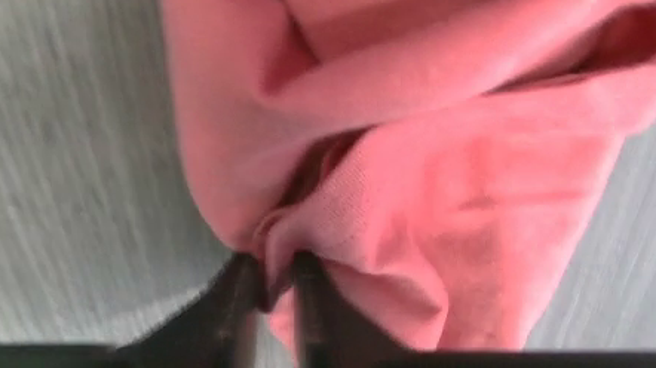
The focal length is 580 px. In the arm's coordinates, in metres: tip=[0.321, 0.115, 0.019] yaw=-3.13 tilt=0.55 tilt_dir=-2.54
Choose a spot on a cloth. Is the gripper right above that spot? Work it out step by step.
Cloth: at (425, 30)
Spot straight below the gripper: (263, 249)
Gap right in the picture ≈ 0.023 m
Gap up in the picture ≈ 0.063 m
Picture right, in the arm's axes = (cos(yaw), sin(yaw)) = (cos(-3.13), sin(-3.13)) = (-1.000, -0.012)
Picture up, in the arm's axes = (-sin(yaw), cos(yaw)) = (0.012, -1.000)
Move = gap right · picture right + gap up · picture up = 0.023 · (-1.000, -0.012) + 0.063 · (0.012, -1.000) = (-0.022, -0.063) m
Target = tip + move = (0.321, 0.115) + (-0.022, -0.063) = (0.299, 0.052) m
Distance to move = √((-0.022)² + (-0.063)²) = 0.067 m
Lined up (within 0.02 m)? 0.067 ≥ 0.02, so no
